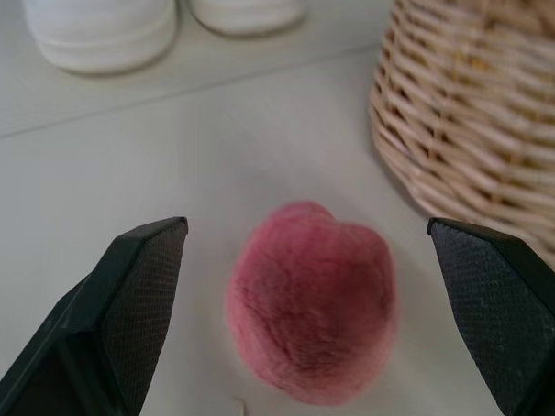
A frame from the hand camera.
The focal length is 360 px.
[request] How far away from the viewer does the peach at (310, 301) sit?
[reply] 10.7 centimetres
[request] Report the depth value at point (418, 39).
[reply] 14.7 centimetres
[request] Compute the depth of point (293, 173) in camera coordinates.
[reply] 19.9 centimetres
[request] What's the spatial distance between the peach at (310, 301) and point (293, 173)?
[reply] 10.2 centimetres
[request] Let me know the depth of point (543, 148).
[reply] 12.2 centimetres
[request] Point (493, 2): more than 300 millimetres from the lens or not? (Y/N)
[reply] N
